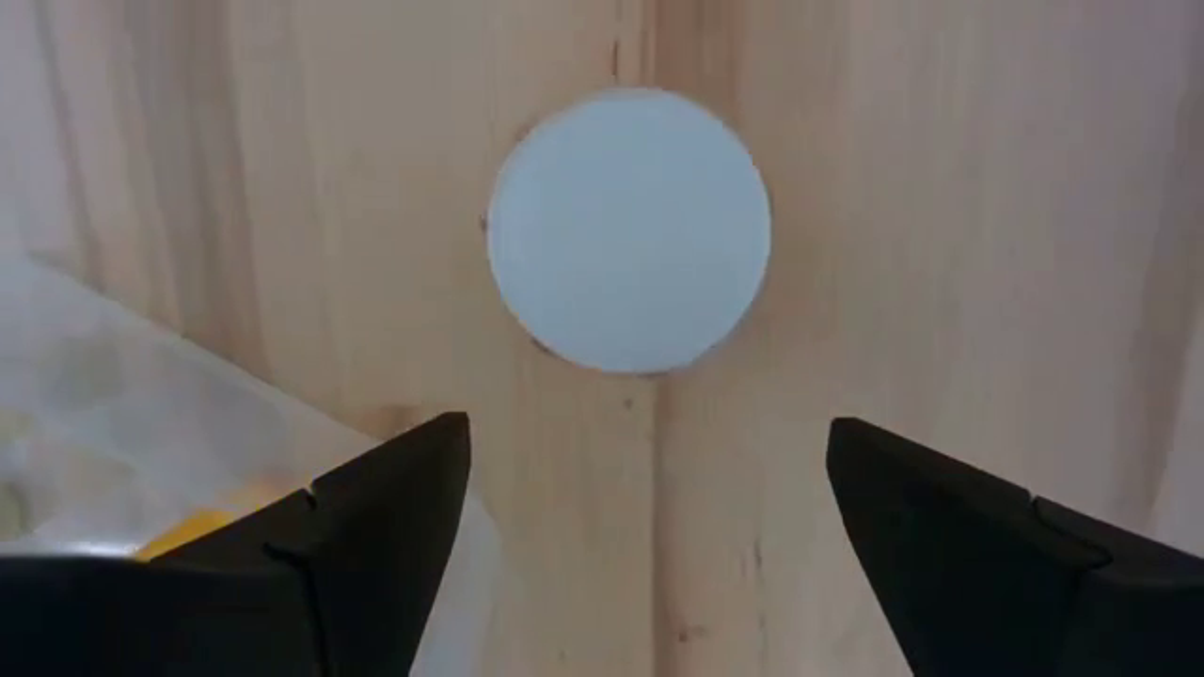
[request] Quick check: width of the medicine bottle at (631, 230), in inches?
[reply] 1.8
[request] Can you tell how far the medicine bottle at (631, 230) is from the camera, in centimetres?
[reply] 9.7
